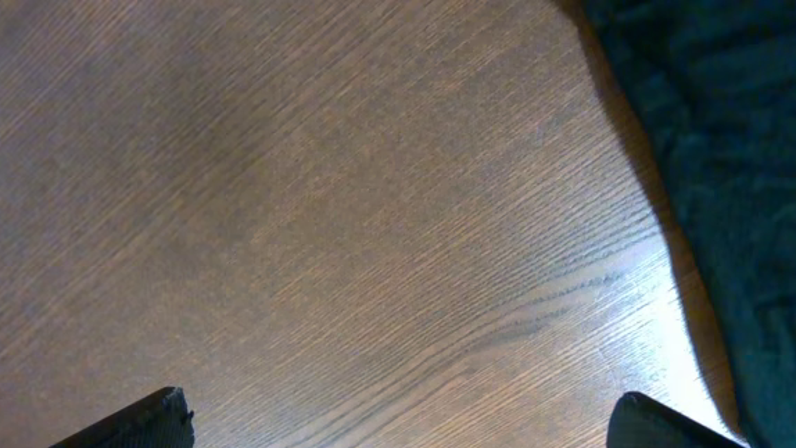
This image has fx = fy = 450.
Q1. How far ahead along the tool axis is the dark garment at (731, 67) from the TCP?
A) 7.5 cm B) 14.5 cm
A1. B)

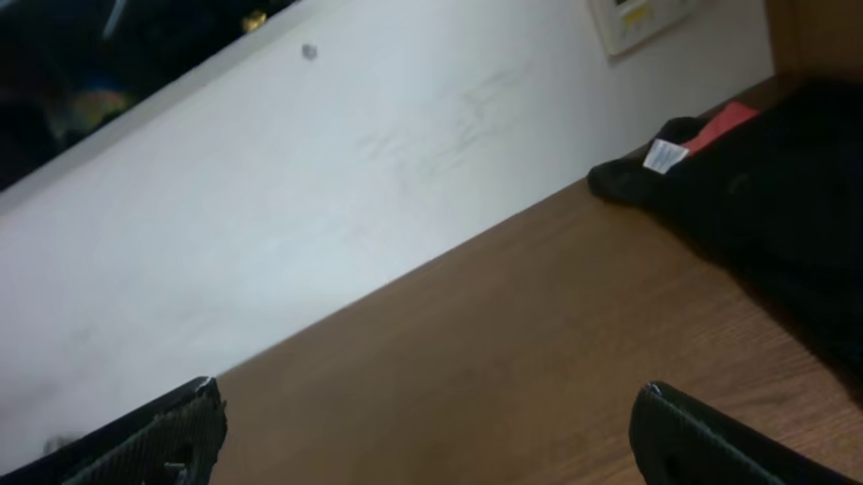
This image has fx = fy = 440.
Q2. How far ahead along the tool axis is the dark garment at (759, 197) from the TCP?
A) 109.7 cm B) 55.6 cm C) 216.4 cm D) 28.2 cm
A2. D)

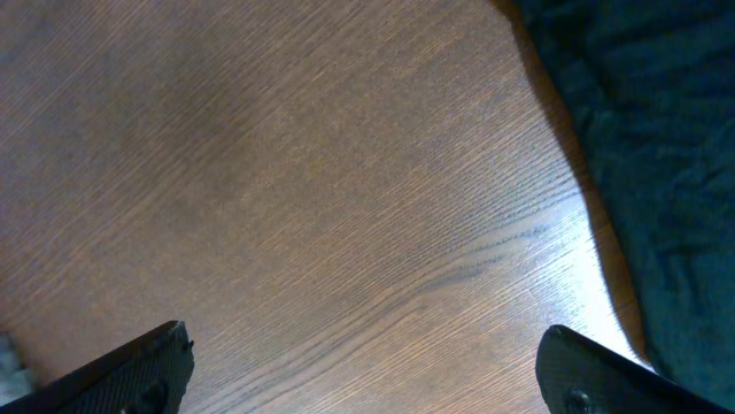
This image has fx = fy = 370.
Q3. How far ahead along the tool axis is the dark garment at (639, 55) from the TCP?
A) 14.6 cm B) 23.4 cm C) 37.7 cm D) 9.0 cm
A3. A)

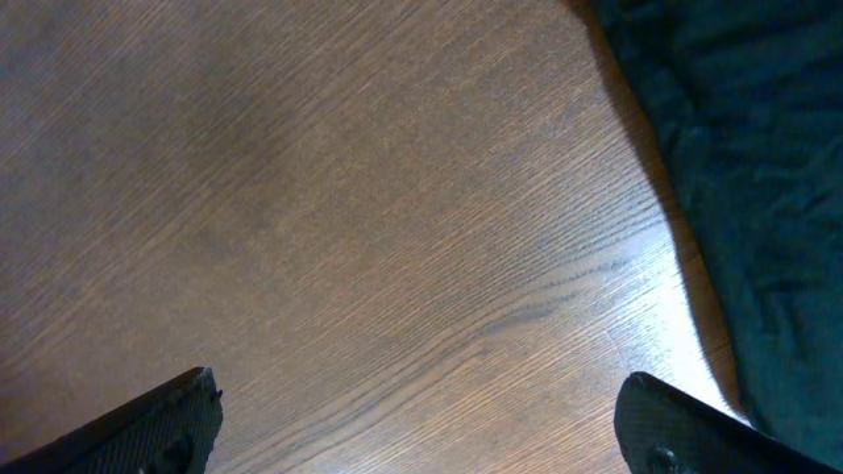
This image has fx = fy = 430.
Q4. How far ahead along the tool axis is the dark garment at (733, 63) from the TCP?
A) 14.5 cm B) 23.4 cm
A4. A)

